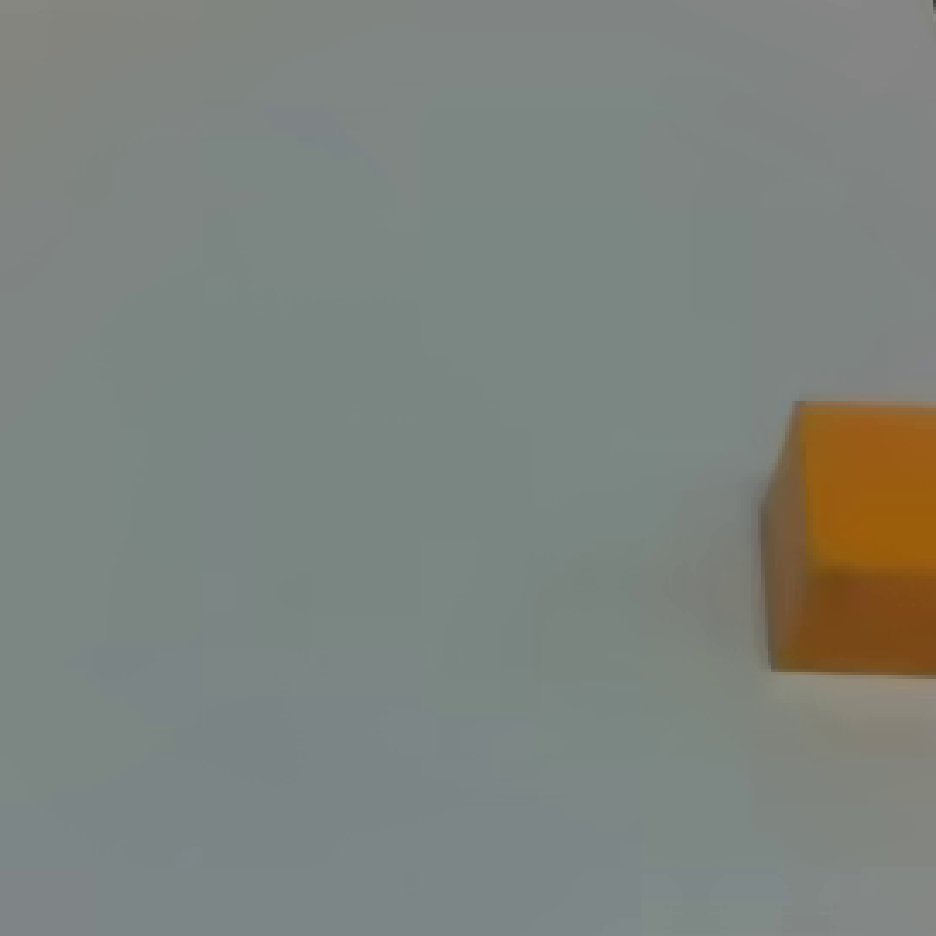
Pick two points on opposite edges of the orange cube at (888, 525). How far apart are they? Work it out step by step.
Actual size ≈ 5.0 cm
Edges: (888, 406), (888, 673)
Size in the image = 673 − 406 = 267 px
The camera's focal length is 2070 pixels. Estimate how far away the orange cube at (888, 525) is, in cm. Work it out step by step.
Distance from the camera = focal length × actual size ÷ size in the image = 2070 × 5.0 ÷ 267 = 38.8 cm
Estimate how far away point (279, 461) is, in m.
0.42
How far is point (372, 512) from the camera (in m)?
0.41
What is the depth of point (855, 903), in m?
0.37
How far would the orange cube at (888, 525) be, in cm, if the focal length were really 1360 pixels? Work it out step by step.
Distance from the camera = focal length × actual size ÷ size in the image = 1360 × 5.0 ÷ 267 = 25.5 cm
